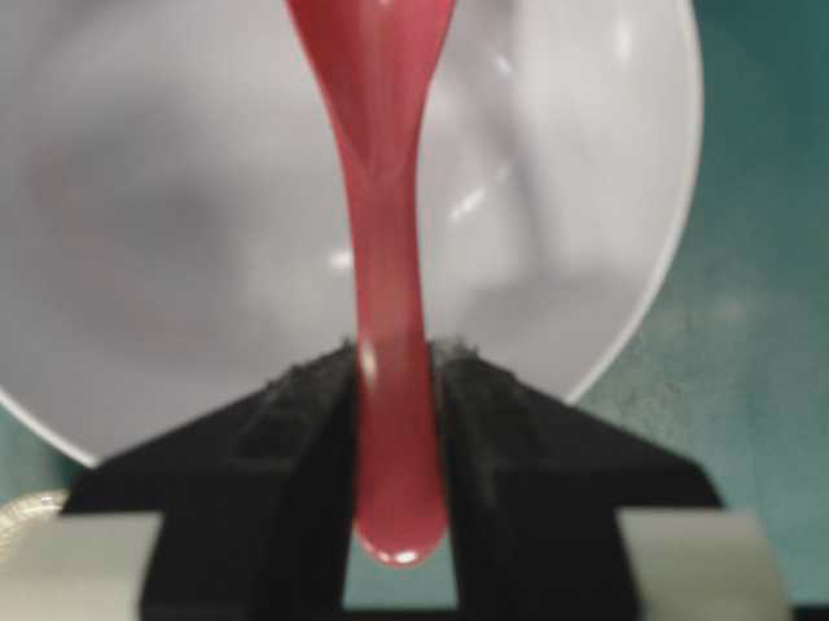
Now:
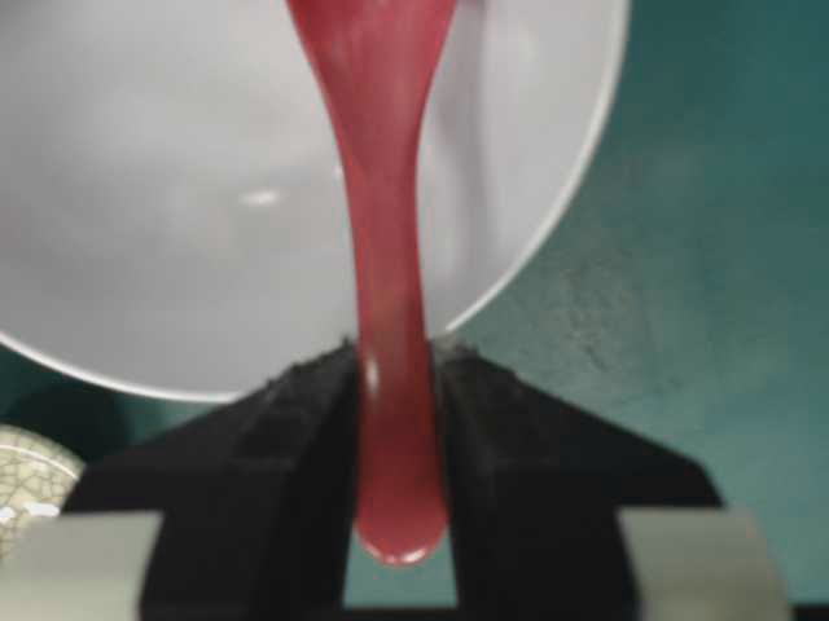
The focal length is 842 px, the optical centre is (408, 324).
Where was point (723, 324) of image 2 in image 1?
[771, 463]
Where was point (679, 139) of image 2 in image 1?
[741, 288]
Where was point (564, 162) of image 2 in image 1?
[610, 350]
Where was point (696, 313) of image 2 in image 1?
[744, 451]
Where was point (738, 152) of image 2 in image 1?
[801, 305]
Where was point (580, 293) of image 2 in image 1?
[630, 421]
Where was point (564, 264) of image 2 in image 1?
[615, 394]
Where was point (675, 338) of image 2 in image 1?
[721, 471]
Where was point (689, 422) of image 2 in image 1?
hidden
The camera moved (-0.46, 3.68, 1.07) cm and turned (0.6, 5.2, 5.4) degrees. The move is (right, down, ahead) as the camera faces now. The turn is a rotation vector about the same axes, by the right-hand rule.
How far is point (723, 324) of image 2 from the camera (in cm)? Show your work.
In image 1: (771, 463)
Lens distortion: small
With the camera's turn undone = (771, 463) rotated by (-0.6, -5.2, -5.4) degrees = (695, 437)
Shift in y = 437 − 324 = 113 px
Pixels from centre = 437 − 324 = 113 px
Depth = (focal length × move down − pixels from centre × move ahead) / shift = (842 × 3.68 − 113 × 1.07) / 113 = (3098.56 − 120.91) / 113 = 2977.65 / 113 = 26.4 cm
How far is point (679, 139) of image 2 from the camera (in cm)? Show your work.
In image 1: (741, 288)
Lens distortion: small
With the camera's turn undone = (741, 288) rotated by (-0.6, -5.2, -5.4) degrees = (651, 271)
Shift in y = 271 − 139 = 132 px
Pixels from centre = 271 − 324 = -53 px
Depth = (focal length × move down − pixels from centre × move ahead) / shift = (842 × 3.68 − (-53) × 1.07) / 132 = (3098.56 − (-56.71)) / 132 = 3155.27 / 132 = 23.9 cm
